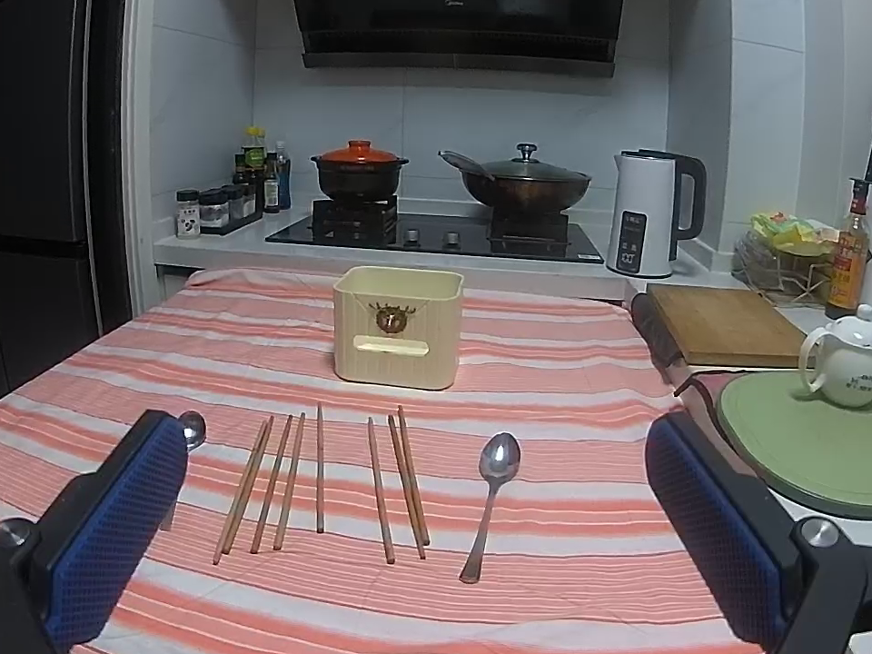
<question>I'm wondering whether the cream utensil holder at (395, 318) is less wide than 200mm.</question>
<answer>yes</answer>
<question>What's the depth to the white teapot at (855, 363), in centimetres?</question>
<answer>The depth is 44.4cm.</answer>
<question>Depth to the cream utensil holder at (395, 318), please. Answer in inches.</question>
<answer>Maybe 27.3in.</answer>
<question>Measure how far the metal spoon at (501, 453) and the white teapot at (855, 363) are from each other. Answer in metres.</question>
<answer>About 0.397m.</answer>
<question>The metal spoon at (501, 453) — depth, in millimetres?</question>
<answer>531mm from the camera.</answer>
